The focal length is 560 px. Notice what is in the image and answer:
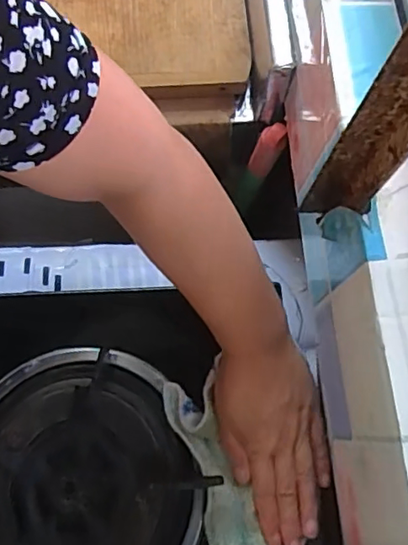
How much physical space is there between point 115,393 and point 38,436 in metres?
0.069

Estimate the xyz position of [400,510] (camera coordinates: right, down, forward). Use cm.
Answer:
(16.5, 19.3, 50.9)

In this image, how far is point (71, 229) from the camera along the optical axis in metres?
0.747

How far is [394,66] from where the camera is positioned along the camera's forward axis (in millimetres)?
232

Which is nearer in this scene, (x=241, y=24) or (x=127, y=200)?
(x=127, y=200)

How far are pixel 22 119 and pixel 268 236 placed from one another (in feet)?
1.368

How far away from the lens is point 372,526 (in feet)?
1.725

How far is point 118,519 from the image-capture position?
47.6 centimetres

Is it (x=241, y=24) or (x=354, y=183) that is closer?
(x=354, y=183)

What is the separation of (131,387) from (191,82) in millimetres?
296

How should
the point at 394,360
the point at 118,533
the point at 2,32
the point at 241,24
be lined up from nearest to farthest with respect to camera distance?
the point at 2,32 → the point at 394,360 → the point at 118,533 → the point at 241,24

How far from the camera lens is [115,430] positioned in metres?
0.499

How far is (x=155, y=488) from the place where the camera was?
1.599ft

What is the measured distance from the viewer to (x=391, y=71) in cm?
23.6

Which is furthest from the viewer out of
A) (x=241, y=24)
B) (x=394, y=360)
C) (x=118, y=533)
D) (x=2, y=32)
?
(x=241, y=24)

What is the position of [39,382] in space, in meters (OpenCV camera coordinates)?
(-0.143, 0.091, 0.510)

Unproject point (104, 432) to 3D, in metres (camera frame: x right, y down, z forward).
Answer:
(-0.082, 0.128, 0.497)

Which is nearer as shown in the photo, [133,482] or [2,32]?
[2,32]

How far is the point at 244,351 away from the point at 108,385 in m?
0.129

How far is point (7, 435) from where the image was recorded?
1.605ft

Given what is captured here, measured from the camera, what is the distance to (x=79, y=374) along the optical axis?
1.680 feet

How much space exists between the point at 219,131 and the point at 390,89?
33.9cm

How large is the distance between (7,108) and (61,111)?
0.029m
